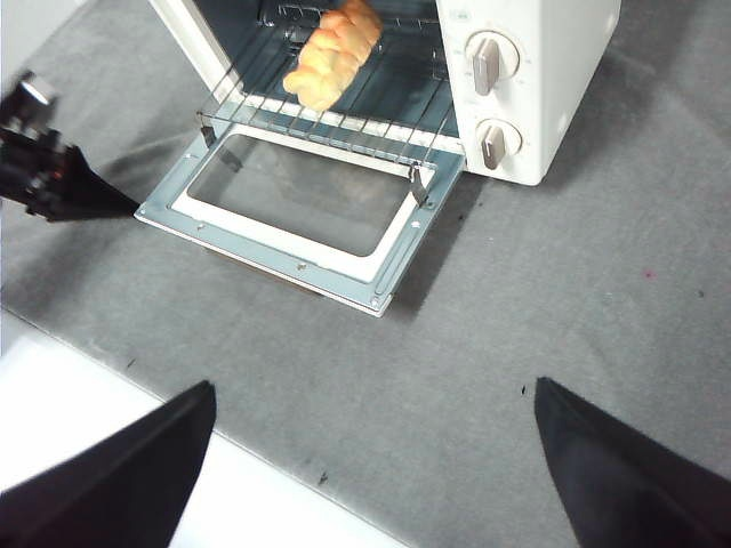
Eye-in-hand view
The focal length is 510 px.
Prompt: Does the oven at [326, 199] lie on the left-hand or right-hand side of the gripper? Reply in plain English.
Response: In the photo, the oven at [326, 199] is found to the left of the gripper.

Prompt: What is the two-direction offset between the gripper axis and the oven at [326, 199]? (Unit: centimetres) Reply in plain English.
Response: The alignment correction needed for the oven at [326, 199] in the gripper's frame is 5.0 centimetres to the left and 4.9 centimetres down.

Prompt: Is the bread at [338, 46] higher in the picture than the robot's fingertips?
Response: Yep.

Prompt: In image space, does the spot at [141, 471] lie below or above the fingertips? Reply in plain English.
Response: The spot at [141, 471] appears below the fingertips in the picture.

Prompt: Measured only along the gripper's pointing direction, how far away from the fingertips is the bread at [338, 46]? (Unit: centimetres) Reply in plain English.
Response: The remaining forward travel before the fingers are even with the bread at [338, 46] is 39.0 centimetres.

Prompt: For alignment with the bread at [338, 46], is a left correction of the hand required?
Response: yep

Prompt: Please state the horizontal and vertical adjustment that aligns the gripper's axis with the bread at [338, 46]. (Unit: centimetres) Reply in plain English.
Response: In the gripper frame, pointing the fingers straight at the bread at [338, 46] calls for a shift of 3.2 centimetres to the left and 9.3 centimetres up.

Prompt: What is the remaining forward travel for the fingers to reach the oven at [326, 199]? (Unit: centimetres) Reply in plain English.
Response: The approach depth from the fingertips to the oven at [326, 199] is about 41.7 centimetres.

